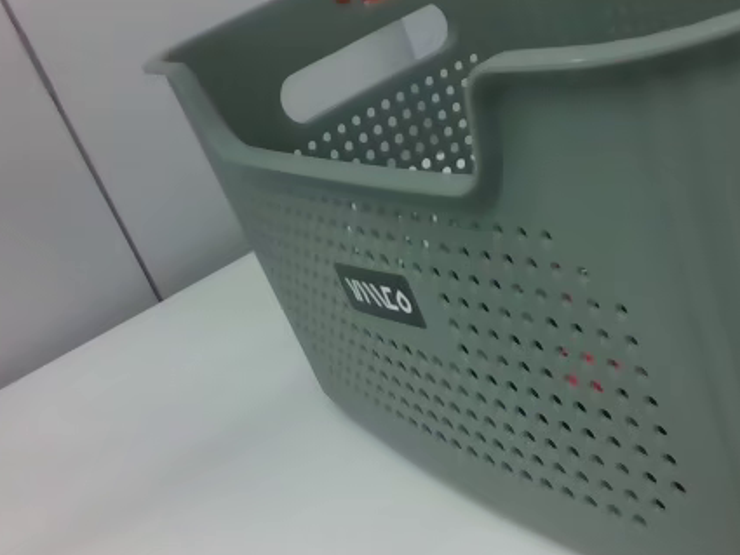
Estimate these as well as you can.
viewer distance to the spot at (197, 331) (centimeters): 71.1
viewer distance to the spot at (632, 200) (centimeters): 25.2
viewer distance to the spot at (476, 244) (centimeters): 31.3
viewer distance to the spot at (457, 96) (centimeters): 58.8
